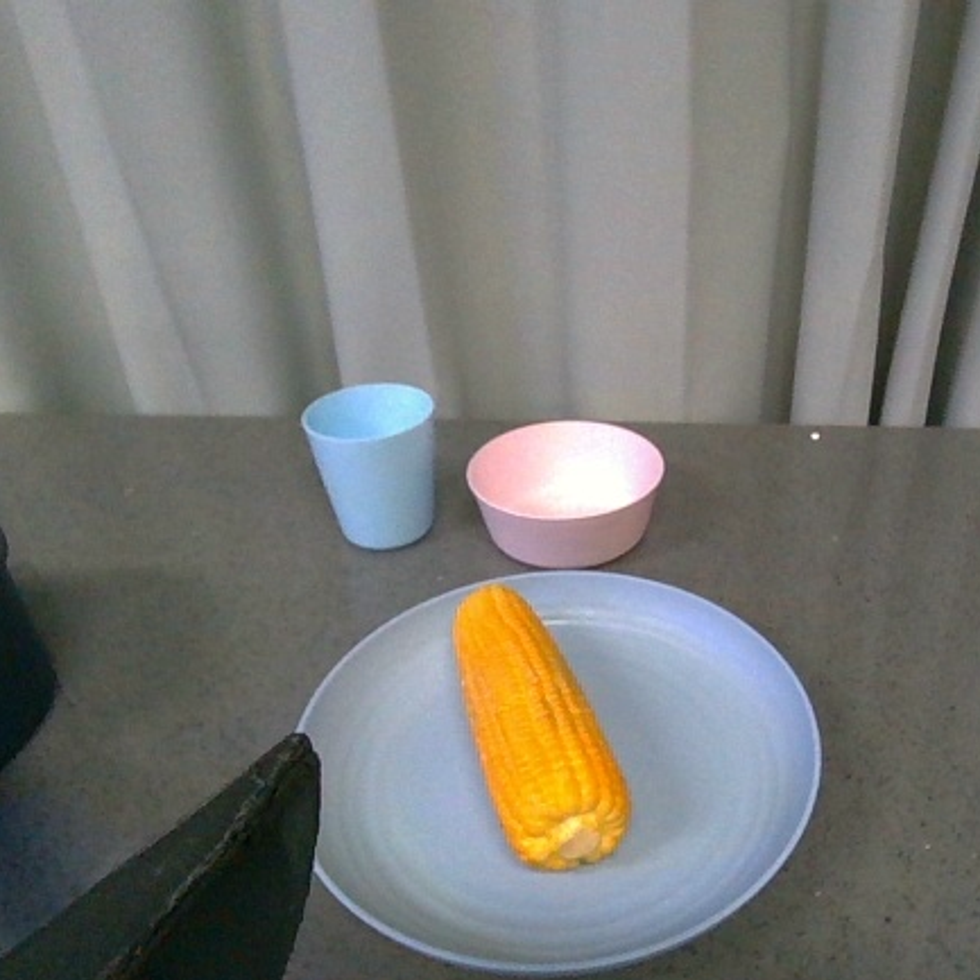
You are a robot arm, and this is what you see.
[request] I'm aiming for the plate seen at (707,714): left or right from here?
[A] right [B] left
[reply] [A] right
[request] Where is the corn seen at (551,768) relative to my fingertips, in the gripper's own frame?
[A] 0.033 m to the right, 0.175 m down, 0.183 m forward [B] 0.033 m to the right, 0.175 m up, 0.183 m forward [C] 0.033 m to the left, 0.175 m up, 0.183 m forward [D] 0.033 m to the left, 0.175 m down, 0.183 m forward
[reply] [D] 0.033 m to the left, 0.175 m down, 0.183 m forward
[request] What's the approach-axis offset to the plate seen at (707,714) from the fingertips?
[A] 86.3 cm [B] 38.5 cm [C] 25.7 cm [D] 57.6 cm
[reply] [C] 25.7 cm
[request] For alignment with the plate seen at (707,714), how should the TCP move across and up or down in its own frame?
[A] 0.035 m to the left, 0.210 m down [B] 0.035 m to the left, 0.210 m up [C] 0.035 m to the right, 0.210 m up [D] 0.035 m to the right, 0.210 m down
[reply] [D] 0.035 m to the right, 0.210 m down
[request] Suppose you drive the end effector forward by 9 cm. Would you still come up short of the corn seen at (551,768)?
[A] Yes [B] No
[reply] [A] Yes
